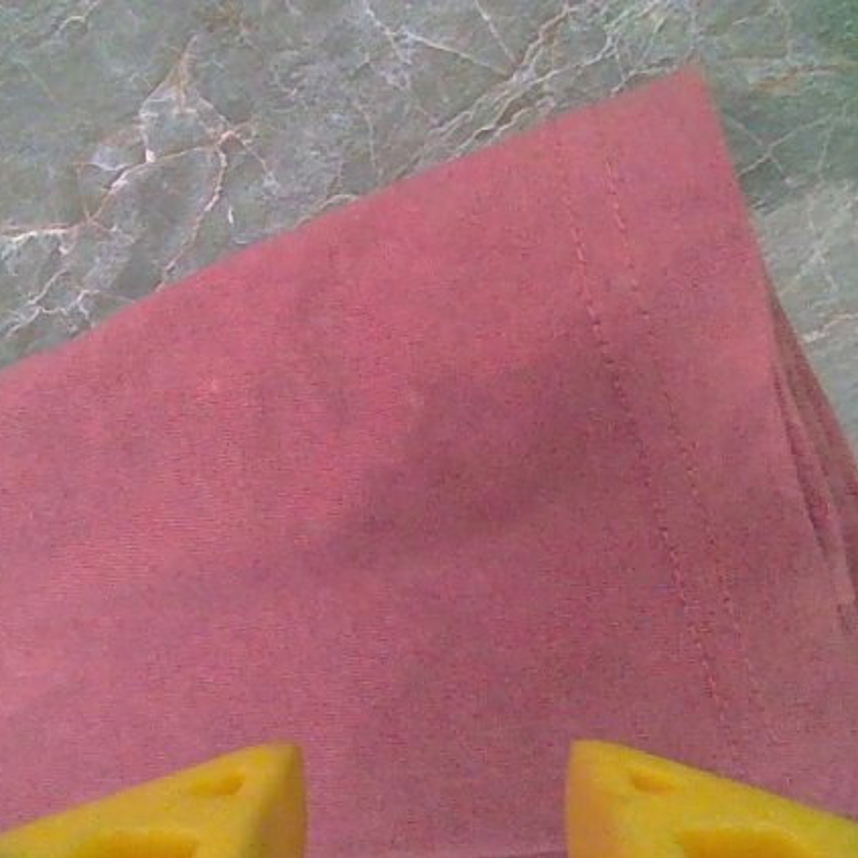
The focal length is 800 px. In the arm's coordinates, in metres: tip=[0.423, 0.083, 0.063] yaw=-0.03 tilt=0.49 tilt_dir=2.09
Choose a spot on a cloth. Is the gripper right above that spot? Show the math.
Cloth: at (467, 481)
Spot straight below the gripper: (502, 679)
Gap right in the image ≈ -0.005 m
Gap up in the image ≈ 0.034 m
Image right, in the arm's axes = (cos(yaw), sin(yaw)) = (cos(-0.03), sin(-0.03)) = (1.000, -0.030)
Image up, in the arm's axes = (-sin(yaw), cos(yaw)) = (0.030, 1.000)
Move = gap right · image right + gap up · image up = -0.005 · (1.000, -0.030) + 0.034 · (0.030, 1.000) = (-0.004, 0.034) m
New position = tip + move = (0.423, 0.083) + (-0.004, 0.034) = (0.419, 0.117) m
Length of the move = √((-0.004)² + 0.034²) = 0.034 m
Lined up (within 0.02 m)? 0.034 ≥ 0.02, so no
